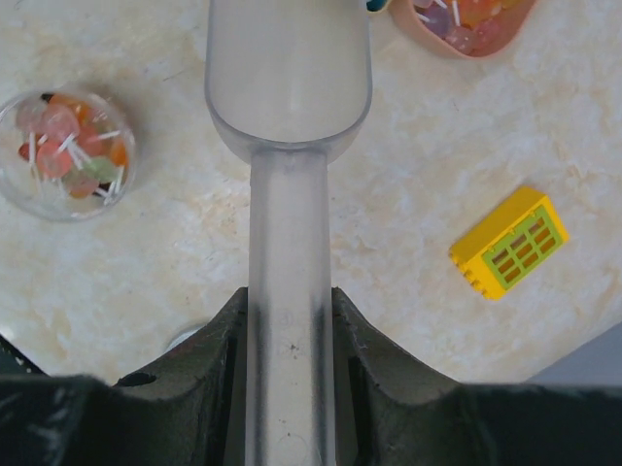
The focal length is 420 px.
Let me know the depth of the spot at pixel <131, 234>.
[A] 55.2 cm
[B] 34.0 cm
[B]
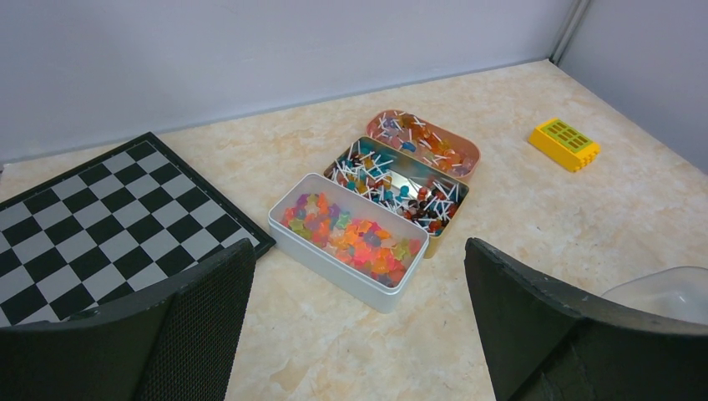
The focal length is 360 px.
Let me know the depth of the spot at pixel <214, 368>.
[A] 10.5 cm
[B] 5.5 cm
[A]
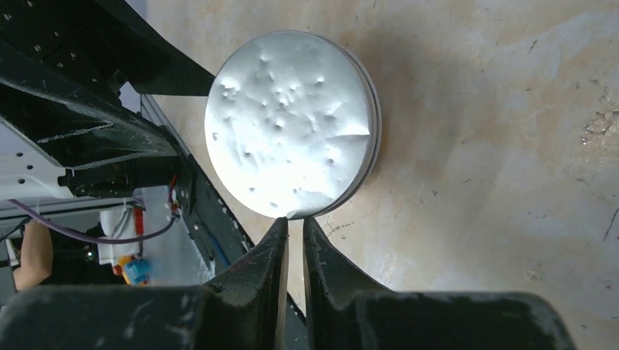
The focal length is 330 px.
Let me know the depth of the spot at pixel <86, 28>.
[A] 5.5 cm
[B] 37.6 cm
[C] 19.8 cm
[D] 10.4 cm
[C]
